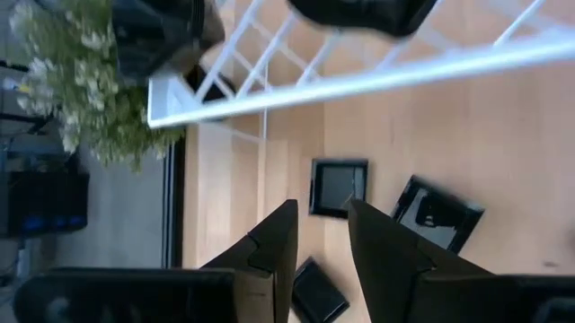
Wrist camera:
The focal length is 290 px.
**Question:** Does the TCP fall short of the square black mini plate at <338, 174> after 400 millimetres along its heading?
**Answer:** No.

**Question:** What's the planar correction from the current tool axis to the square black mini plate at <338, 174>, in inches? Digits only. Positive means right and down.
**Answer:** 1.6, 2.3

